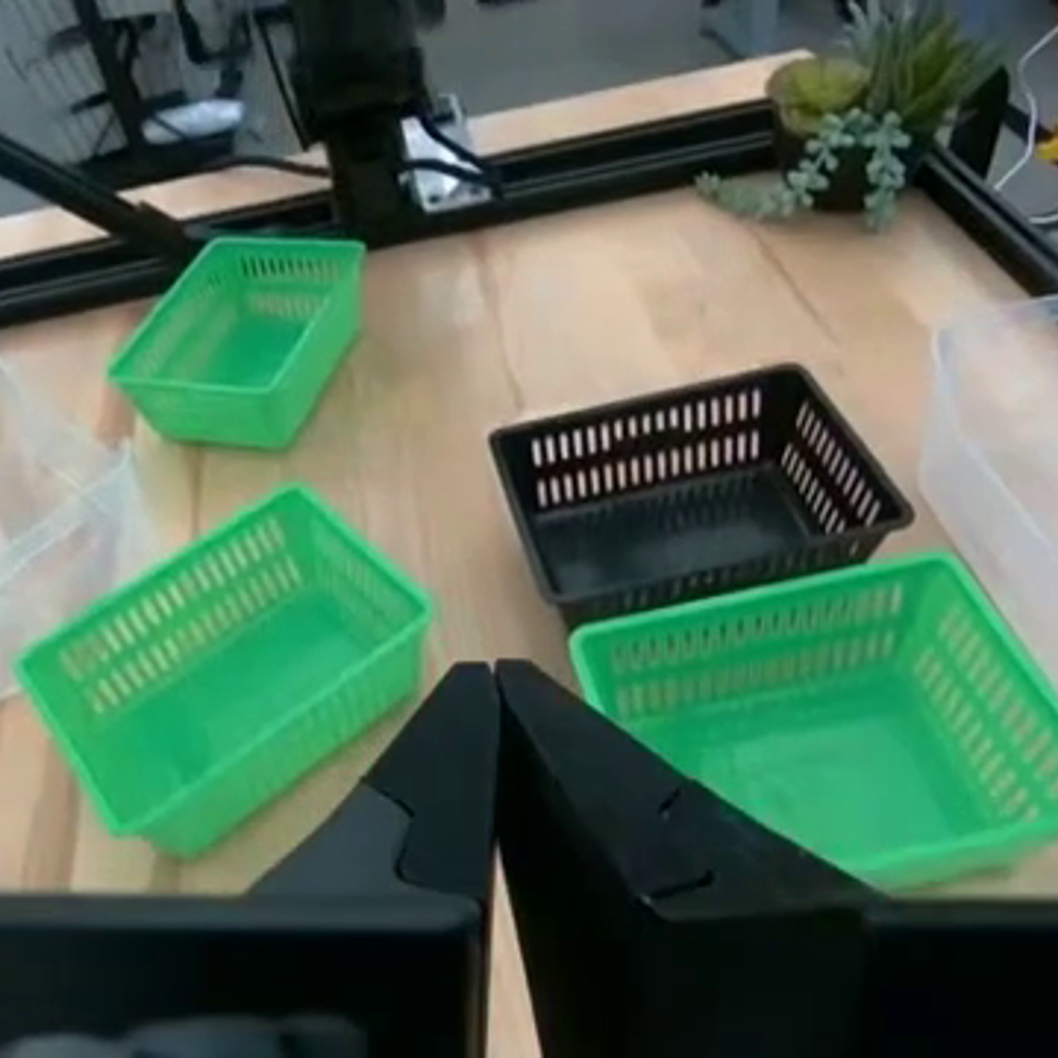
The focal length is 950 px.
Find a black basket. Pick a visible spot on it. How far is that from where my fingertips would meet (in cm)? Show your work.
Where the fingertips would meet: pixel (488, 696), depth ≈ 10.9 cm
Black basket: pixel (700, 489), depth ≈ 47.5 cm
Forward = object depth - fingertip depth = 47.5 - 10.9 = 36.6 cm
Right of the fingertips ≈ 14.2 cm
Down from the fingertips ≈ -4.1 cm
Total distance = √(forward² + right² + down²) = √(36.6² + 14.2² + (-4.1)²) = 39.5 cm
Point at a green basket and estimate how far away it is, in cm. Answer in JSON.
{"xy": [236, 662], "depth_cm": 45.3}
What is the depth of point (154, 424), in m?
0.566
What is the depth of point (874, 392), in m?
0.504
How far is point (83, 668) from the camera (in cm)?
42.1
